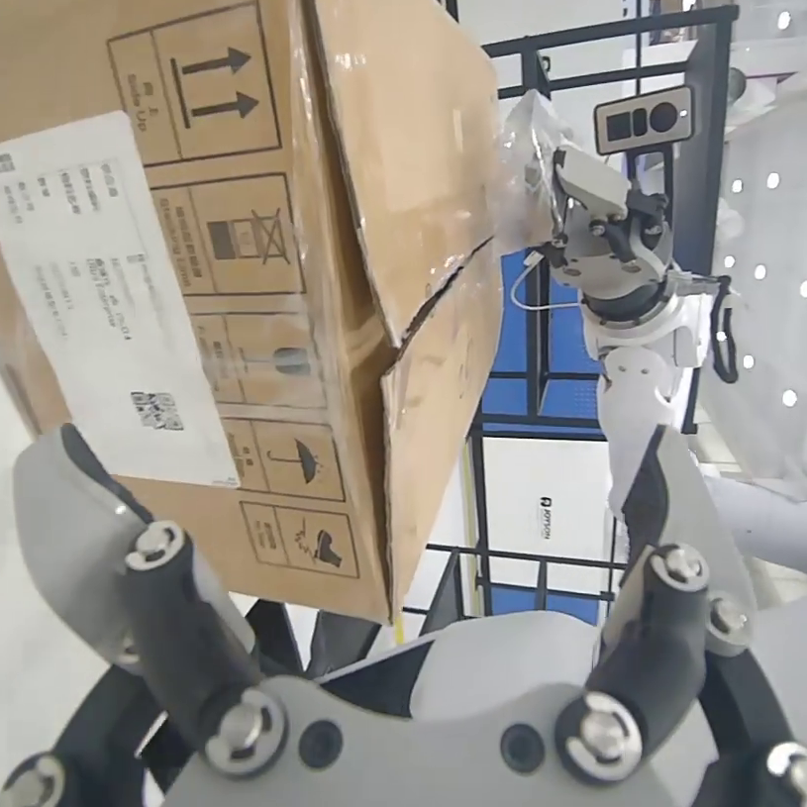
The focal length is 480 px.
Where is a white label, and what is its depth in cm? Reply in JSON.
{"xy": [99, 295], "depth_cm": 14.8}
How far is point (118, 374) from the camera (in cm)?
16.2
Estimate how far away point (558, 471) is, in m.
3.403
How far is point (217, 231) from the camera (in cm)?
12.8
